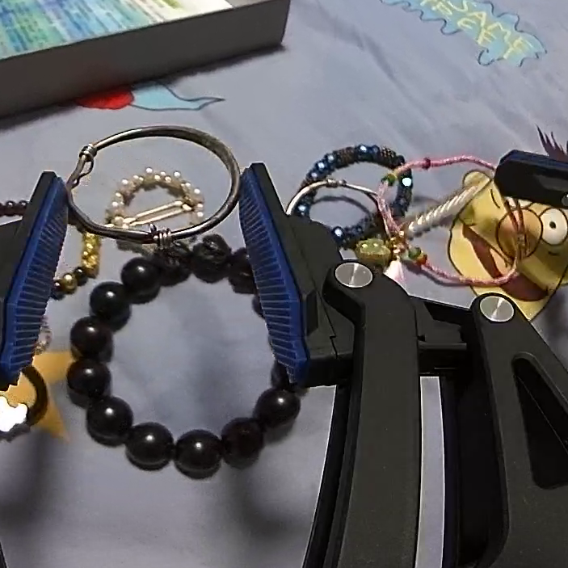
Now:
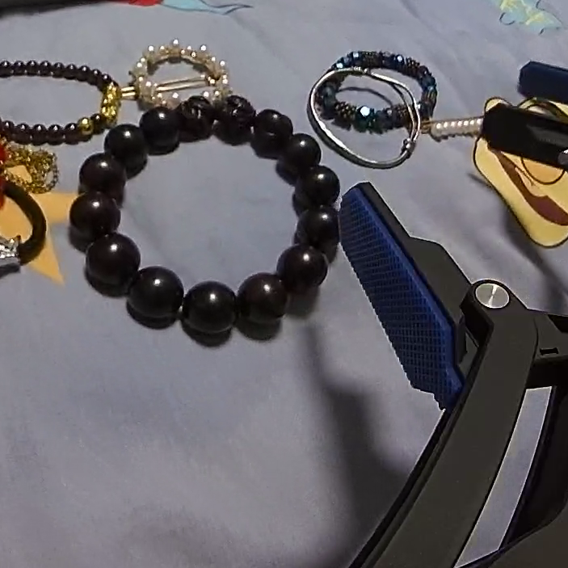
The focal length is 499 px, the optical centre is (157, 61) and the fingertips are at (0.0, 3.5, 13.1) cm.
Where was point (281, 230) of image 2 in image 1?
[258, 366]
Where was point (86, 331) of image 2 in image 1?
[93, 477]
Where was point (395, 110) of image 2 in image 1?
[369, 220]
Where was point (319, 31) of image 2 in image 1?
[293, 124]
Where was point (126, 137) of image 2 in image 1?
[109, 297]
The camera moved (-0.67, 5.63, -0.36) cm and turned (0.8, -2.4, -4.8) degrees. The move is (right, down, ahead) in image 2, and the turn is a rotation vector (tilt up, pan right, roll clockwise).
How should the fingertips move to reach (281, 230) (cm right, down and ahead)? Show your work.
Same point in image 1: (258, 366)
Lens distortion: too large to triangulate
Depth: about 14.2 cm
Right of the camera: about 3.8 cm
Down from the camera: about 5.1 cm
From the fingertips = (right, down, depth) - fingertips = (3.8, 5.1, 14.2) - (0.0, 3.5, 13.1) = (3.8, 1.6, 1.1) cm
Between the fingers? no
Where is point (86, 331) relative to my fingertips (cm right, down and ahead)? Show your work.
Same point in image 1: (93, 477)
Lens distortion: too large to triangulate
Depth: about 11.2 cm
Right of the camera: about -1.8 cm
Down from the camera: about 6.8 cm
From the fingertips = (right, down, depth) - fingertips = (-1.8, 6.8, 11.2) - (0.0, 3.5, 13.1) = (-1.8, 3.3, -1.9) cm
Between the fingers? no
